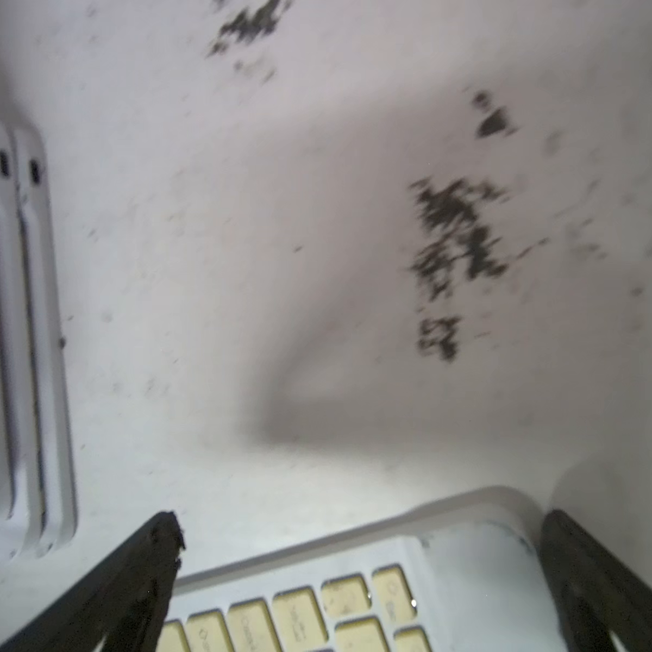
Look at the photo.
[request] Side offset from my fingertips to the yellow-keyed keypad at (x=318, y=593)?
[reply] 13 millimetres to the left.
